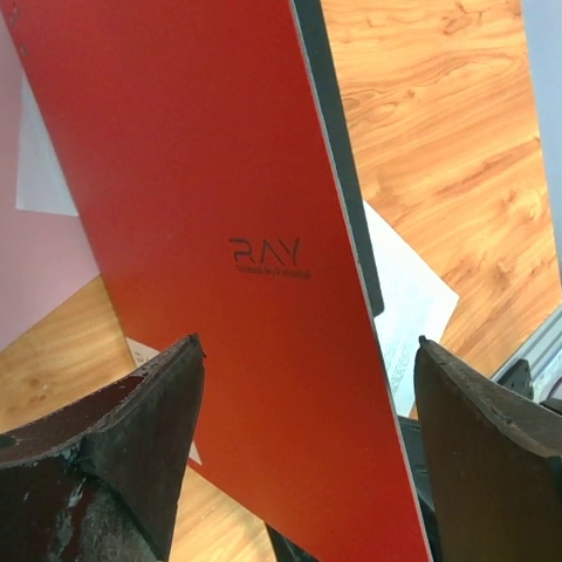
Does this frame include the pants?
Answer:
no
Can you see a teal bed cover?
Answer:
no
